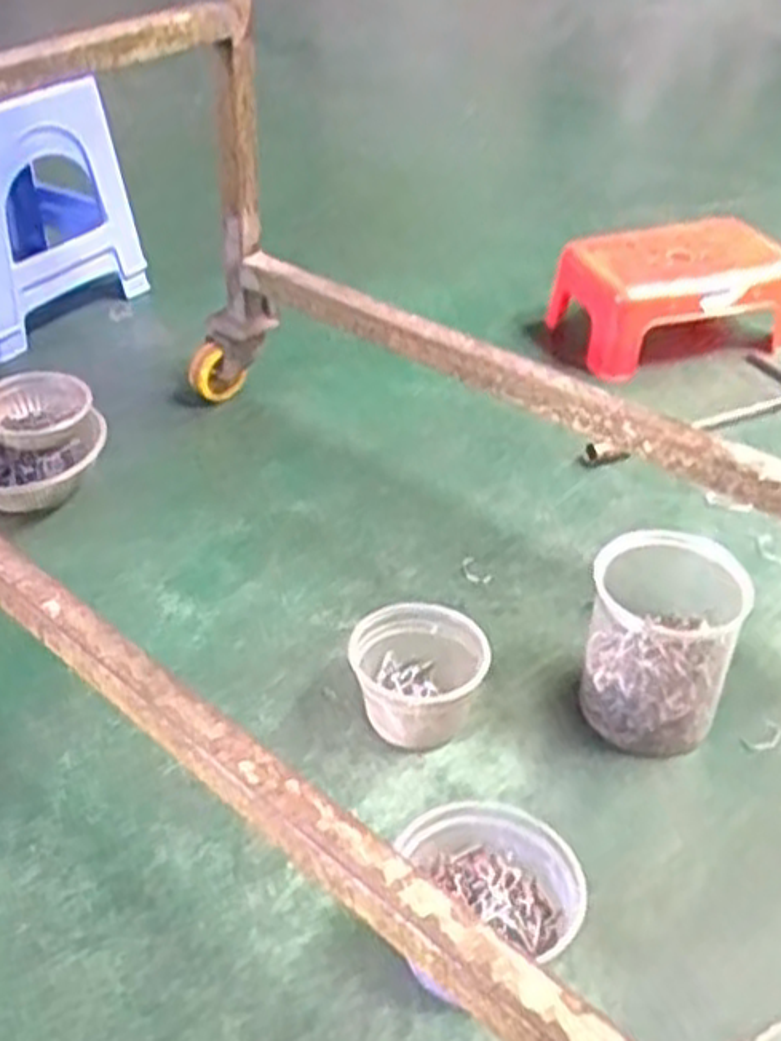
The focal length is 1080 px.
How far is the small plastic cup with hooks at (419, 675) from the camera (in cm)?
84.3
